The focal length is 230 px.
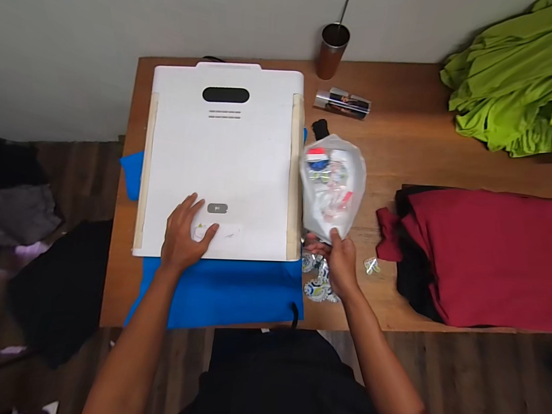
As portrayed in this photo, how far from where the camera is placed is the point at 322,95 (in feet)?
2.52

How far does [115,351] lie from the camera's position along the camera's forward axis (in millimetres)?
346

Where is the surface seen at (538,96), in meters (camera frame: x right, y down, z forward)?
(0.711, -0.300, 0.627)

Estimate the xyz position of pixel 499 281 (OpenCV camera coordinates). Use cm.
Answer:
(64.9, 21.6, 67.4)

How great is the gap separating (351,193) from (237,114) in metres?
0.35

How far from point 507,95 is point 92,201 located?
81.70 inches

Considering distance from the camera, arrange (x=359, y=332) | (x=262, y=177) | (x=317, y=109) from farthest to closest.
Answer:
1. (x=317, y=109)
2. (x=262, y=177)
3. (x=359, y=332)

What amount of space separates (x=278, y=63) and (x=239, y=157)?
18.55 inches

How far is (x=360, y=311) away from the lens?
436 mm

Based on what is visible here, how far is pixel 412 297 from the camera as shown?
2.174 feet

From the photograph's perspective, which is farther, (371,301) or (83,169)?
(83,169)

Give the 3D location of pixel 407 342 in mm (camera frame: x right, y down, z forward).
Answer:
(773, 793, 1362)

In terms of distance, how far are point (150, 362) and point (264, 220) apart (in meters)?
0.34

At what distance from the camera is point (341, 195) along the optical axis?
0.52m

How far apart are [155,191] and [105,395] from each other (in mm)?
399

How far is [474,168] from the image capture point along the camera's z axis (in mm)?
781

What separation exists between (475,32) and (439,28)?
108 mm

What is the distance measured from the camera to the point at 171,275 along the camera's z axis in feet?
1.57

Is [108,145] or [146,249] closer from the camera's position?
[146,249]

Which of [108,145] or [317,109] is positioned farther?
[108,145]

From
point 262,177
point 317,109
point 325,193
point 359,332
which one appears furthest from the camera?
point 317,109

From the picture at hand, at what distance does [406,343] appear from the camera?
53.87 inches

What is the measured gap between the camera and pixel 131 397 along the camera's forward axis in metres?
0.31
